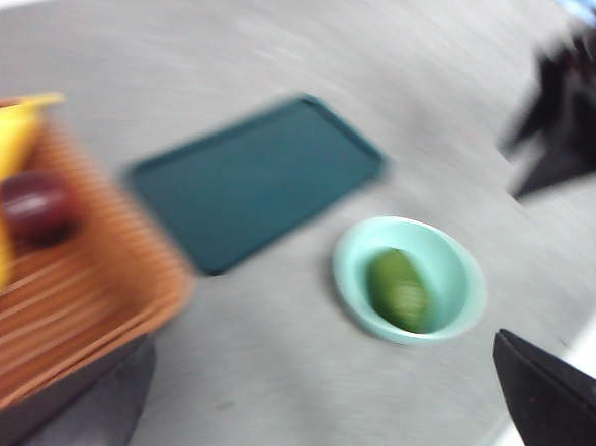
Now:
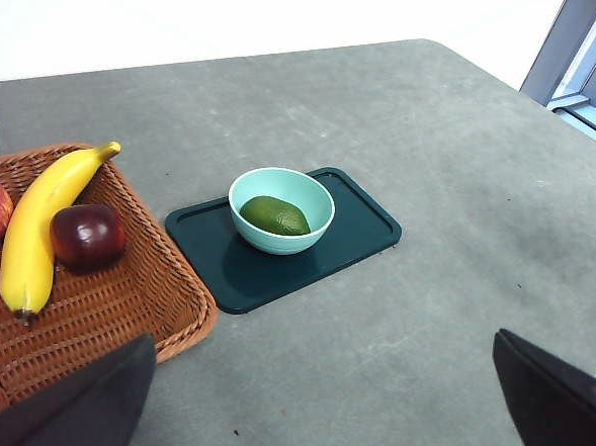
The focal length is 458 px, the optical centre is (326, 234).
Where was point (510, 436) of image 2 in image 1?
hidden
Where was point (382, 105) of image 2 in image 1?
[353, 7]
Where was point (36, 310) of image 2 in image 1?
out of view
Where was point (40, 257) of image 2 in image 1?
out of view
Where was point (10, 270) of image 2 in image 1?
out of view
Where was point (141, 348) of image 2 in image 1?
on the gripper
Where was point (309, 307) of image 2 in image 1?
[288, 259]
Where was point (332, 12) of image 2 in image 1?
out of view
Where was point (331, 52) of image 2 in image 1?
out of view
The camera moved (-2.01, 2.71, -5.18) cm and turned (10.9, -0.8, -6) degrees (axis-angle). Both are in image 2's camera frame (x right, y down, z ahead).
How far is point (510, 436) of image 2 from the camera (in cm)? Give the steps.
In image 1: hidden, so can't triangulate
Estimated depth ≈ 43.3 cm
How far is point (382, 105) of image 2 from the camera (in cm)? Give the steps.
In image 1: (353, 7)
Lens distortion: small
With the camera's turn undone = (353, 7) rotated by (-10.9, 0.8, 6) degrees = (375, 111)
Shift in x = 375 - 382 = -7 px, too small to triangulate
Estimated depth ≈ 86.2 cm
